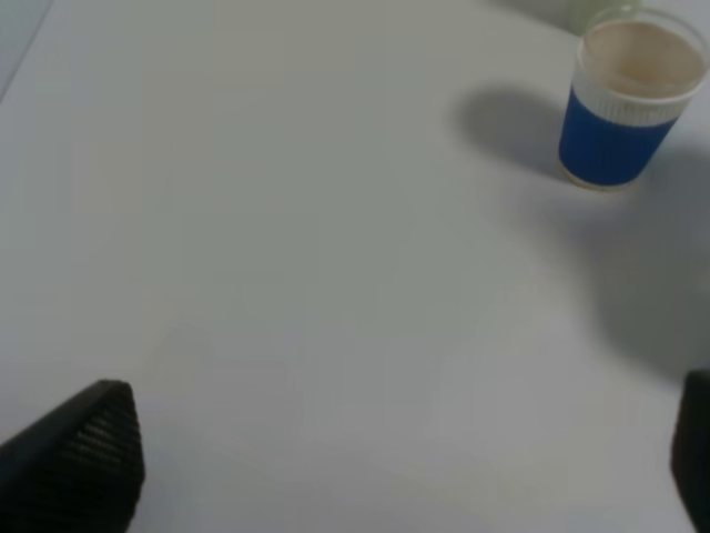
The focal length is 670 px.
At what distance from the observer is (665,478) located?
35.9 cm

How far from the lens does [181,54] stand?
0.610 meters

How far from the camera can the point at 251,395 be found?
391 millimetres

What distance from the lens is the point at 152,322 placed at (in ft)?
1.392

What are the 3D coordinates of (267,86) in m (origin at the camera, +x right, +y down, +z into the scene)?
(-0.074, -0.151, 0.581)

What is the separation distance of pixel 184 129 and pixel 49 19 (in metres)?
0.220

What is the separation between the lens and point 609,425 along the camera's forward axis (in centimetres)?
37.8

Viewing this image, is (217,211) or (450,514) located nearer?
(450,514)

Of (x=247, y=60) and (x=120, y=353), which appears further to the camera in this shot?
(x=247, y=60)

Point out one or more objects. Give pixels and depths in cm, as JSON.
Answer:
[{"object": "blue paper cup", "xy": [621, 102], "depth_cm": 42.7}]

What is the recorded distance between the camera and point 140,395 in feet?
1.282

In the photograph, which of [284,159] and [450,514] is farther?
[284,159]

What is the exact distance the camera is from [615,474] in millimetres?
360

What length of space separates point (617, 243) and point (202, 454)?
0.303 m

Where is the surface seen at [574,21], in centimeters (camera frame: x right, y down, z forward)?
(19.9, -21.7, 61.5)

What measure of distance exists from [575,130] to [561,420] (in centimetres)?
20.7

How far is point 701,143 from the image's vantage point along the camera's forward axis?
1.748ft

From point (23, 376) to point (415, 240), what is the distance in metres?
0.260
